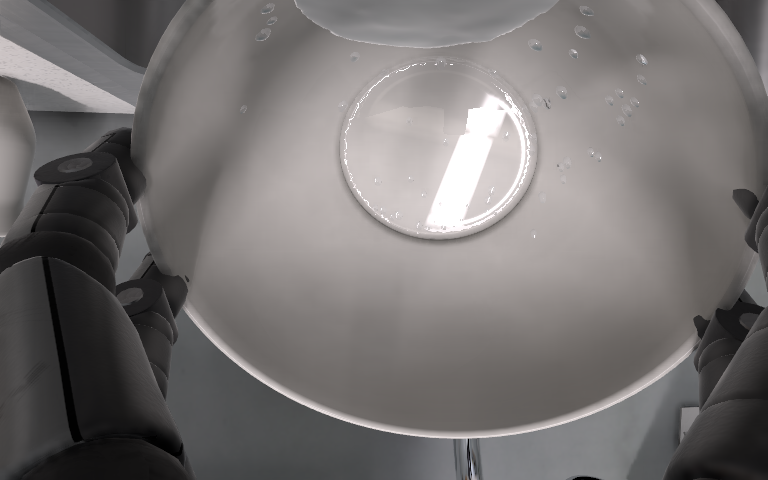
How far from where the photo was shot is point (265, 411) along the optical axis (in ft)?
1.50

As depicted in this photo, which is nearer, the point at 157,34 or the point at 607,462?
the point at 157,34

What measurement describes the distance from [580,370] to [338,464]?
1.259ft

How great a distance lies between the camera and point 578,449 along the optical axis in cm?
50.3

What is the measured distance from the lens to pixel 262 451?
46.0 centimetres

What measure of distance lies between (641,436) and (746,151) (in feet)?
1.69

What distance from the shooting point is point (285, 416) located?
46.1cm

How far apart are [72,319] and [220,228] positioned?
92 millimetres

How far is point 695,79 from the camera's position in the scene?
10.1 centimetres

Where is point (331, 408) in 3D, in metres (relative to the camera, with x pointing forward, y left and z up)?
(0.160, 0.018, -0.056)

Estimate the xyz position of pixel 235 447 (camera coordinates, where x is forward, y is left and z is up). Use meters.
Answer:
(0.457, 0.142, -0.198)

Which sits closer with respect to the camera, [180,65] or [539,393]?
[180,65]

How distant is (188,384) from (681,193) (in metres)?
0.44

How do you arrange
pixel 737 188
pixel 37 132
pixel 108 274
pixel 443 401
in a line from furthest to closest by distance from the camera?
pixel 37 132 → pixel 443 401 → pixel 737 188 → pixel 108 274

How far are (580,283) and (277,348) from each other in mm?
103

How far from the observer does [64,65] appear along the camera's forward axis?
0.860 ft

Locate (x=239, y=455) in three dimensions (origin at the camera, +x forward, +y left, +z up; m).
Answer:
(0.458, 0.138, -0.206)

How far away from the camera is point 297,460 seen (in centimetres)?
46.5

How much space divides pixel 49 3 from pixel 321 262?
0.15m

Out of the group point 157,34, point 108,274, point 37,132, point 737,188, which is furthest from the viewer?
point 37,132

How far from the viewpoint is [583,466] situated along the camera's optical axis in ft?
1.66

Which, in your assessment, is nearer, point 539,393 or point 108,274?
point 108,274

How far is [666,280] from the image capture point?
0.13 m
